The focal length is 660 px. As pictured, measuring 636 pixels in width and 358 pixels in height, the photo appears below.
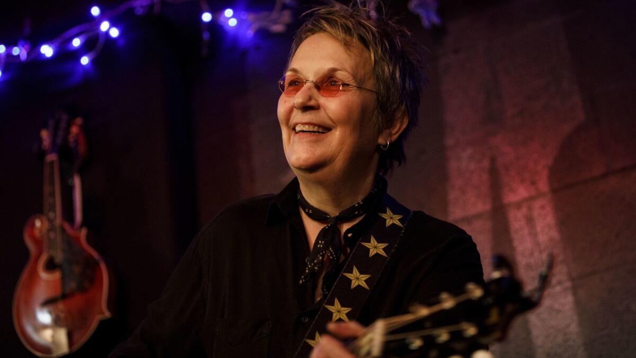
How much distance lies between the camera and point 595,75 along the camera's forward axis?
3064 mm

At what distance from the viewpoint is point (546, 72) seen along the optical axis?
10.5 ft

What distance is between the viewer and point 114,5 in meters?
4.34

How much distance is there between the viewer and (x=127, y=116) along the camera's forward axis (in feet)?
13.6

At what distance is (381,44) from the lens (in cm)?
233

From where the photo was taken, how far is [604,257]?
292cm

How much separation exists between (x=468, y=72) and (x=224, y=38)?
1.61 meters

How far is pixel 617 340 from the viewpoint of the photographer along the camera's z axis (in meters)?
2.83

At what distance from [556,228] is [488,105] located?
2.28 ft

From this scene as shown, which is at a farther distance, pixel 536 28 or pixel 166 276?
pixel 166 276

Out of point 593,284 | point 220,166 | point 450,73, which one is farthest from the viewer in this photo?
point 220,166

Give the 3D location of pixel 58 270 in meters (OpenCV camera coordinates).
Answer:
(-1.46, 0.51, 3.74)

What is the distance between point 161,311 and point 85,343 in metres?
1.67

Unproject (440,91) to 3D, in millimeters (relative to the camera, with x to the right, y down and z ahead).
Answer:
(640, -456, 3461)

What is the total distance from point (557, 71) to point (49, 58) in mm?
3243

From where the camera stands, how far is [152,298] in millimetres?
3861

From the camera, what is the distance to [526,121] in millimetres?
3193

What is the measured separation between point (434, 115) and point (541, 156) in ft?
1.96

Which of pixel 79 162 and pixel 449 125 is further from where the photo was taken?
pixel 79 162

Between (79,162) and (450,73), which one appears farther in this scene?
(79,162)

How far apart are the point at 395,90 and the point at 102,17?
105 inches

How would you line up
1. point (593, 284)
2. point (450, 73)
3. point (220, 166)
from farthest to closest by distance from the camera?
point (220, 166), point (450, 73), point (593, 284)

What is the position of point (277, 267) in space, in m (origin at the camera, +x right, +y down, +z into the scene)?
(-0.13, 0.29, 2.16)
